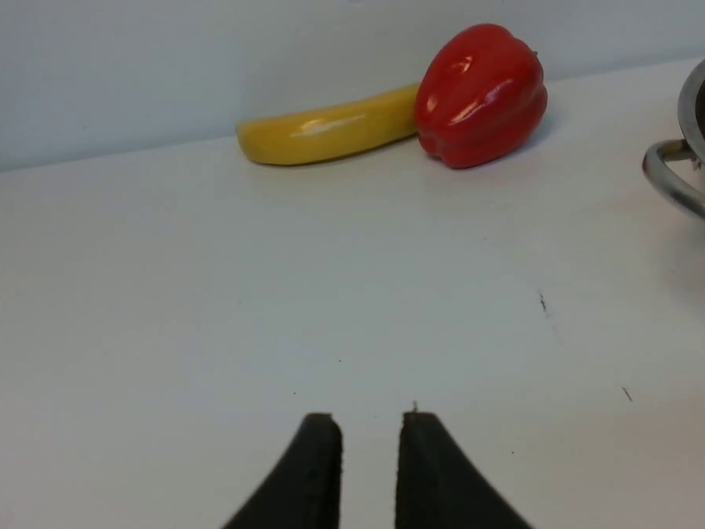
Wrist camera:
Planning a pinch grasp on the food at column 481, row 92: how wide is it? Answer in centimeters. 7.9 cm
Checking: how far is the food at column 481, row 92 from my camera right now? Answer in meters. 0.433 m
